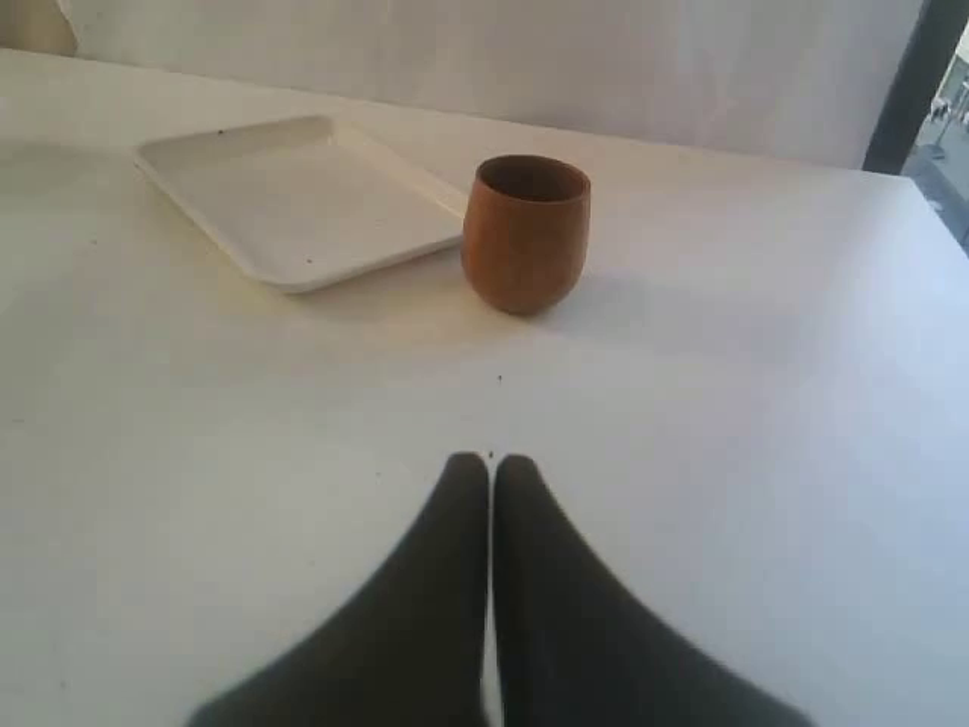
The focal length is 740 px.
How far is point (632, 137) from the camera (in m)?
0.722
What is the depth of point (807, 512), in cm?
33.8
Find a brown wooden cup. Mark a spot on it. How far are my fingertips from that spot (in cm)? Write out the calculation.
Where the fingertips would meet: pixel (492, 541), depth ≈ 12.0 cm
Brown wooden cup: pixel (526, 220), depth ≈ 39.8 cm
Forward = object depth - fingertip depth = 39.8 - 12.0 = 27.8 cm
Right of the fingertips ≈ 2.1 cm
Down from the fingertips ≈ -9.3 cm
Straight-line distance = sqrt(forward^2 + right^2 + down^2) = sqrt(27.8^2 + 2.1^2 + (-9.3)^2) = 29.4 cm
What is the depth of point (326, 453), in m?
0.339
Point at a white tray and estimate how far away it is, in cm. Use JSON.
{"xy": [308, 203], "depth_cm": 53.6}
